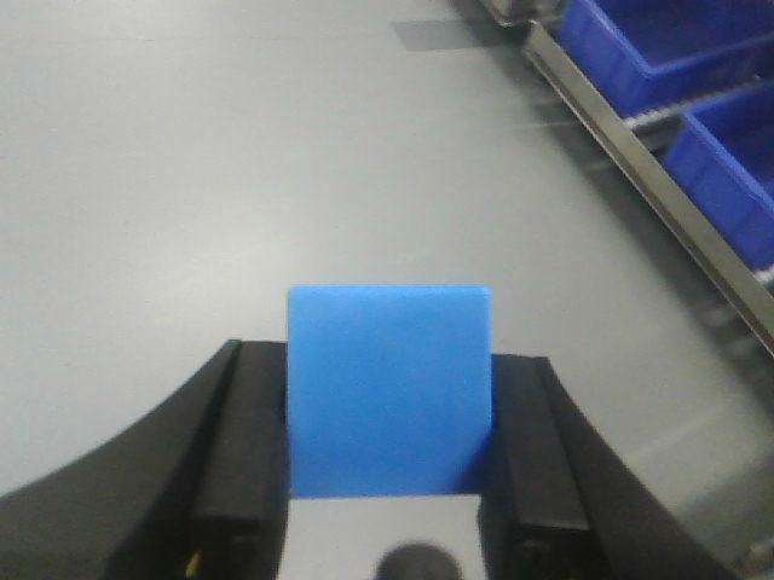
Give me the width of the sky blue block, please.
A) 0.7 inches
B) 0.4 inches
C) 1.4 inches
Answer: C) 1.4 inches
camera to the sky blue block distance pls
A) 4.1 inches
B) 2.0 inches
C) 2.8 inches
Answer: A) 4.1 inches
